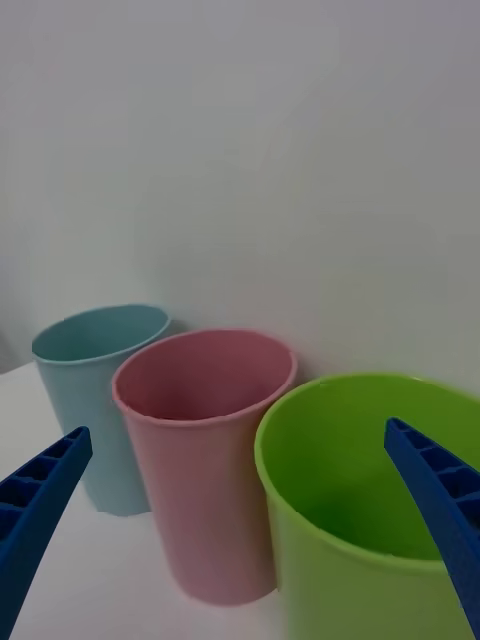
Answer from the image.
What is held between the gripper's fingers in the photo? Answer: Nothing
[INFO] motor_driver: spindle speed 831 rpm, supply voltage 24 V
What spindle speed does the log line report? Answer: 831 rpm
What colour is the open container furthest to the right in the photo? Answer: Green
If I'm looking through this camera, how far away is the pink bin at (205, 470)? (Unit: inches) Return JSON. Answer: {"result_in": 11.9}
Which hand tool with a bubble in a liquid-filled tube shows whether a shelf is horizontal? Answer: A spirit level
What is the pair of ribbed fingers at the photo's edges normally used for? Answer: Grasping
